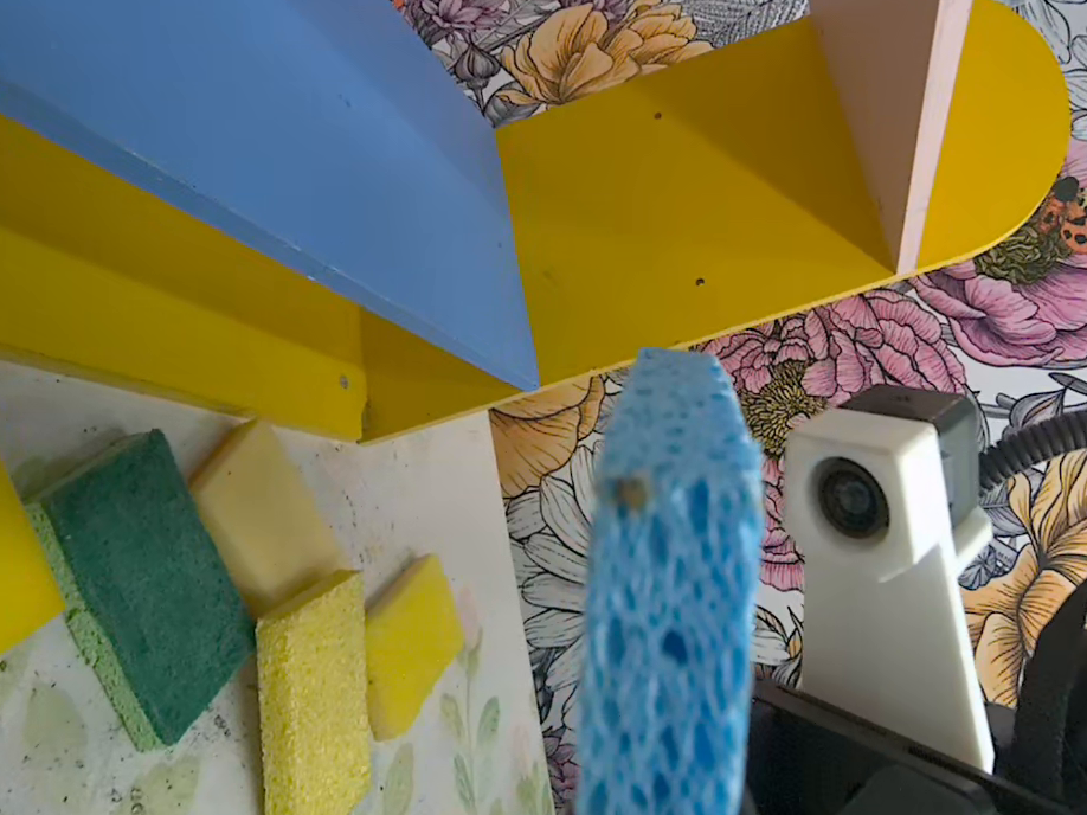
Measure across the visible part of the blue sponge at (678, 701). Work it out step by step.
Actual size ≈ 1.4 cm
Edge pixels: (581, 694), (747, 707)
Size in the image = √((747 − 581)² + (707 − 694)²) = 167 px
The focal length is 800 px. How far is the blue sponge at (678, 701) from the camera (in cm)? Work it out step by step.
Distance from the camera = focal length × actual size ÷ size in the image = 800 × 1.4 ÷ 167 = 6.7 cm
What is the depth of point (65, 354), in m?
0.353
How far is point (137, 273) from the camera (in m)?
0.408
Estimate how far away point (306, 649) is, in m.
0.413
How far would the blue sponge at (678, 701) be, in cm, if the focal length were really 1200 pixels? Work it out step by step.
Distance from the camera = focal length × actual size ÷ size in the image = 1200 × 1.4 ÷ 167 = 10.1 cm
